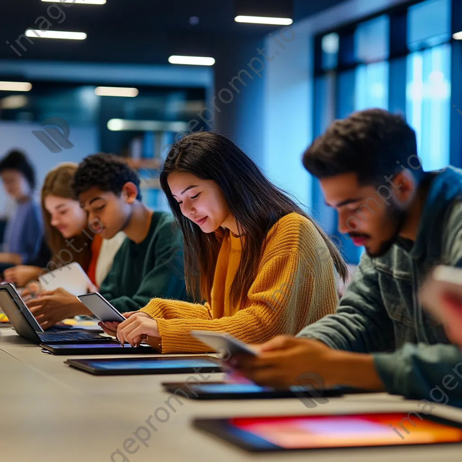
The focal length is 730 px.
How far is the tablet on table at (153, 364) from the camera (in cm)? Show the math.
Edge pixels: (69, 366), (219, 362)
Physical size ~ 37.0 cm
Size in pixels = sqrt((219 - 69)**2 + (366 - 362)**2) = 150 px
Depth = focal length * physical size / size in pixels = 730 * 37.0 / 150 = 180.1 cm
